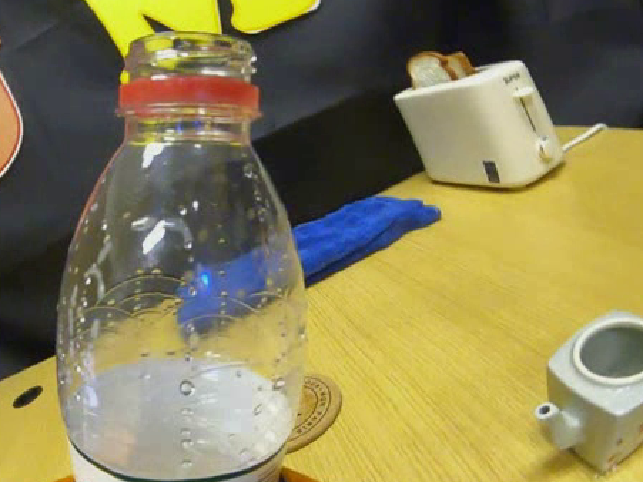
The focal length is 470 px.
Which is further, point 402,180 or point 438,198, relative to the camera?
point 402,180

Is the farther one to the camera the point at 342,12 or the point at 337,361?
the point at 342,12

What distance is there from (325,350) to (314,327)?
5.1 cm

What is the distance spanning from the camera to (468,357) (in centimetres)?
29.9

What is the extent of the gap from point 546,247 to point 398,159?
392 mm

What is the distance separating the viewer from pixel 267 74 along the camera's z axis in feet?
2.13

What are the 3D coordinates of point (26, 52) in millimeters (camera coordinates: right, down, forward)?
(-437, -371, 566)

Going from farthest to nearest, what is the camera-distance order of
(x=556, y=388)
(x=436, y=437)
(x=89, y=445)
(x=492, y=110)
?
(x=492, y=110) → (x=436, y=437) → (x=556, y=388) → (x=89, y=445)

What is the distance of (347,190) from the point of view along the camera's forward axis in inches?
28.63

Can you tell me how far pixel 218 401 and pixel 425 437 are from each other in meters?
0.19

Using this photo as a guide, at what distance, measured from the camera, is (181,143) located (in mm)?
92

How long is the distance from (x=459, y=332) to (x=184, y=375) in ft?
0.92

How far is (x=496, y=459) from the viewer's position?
7.92 inches

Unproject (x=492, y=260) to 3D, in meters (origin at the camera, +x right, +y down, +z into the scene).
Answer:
(0.166, 0.016, 0.416)

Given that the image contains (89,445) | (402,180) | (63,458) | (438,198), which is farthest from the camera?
(402,180)

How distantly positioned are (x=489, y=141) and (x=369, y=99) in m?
0.27

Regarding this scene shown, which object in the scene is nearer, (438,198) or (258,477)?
(258,477)

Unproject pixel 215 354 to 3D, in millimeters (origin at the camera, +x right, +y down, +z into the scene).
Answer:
(-21, 26, 89)

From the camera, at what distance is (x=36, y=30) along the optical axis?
0.56 metres

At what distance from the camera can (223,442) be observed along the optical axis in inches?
3.54

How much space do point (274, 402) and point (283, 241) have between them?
42 millimetres

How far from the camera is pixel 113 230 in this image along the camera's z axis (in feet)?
0.28

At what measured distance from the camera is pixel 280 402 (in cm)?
10.1
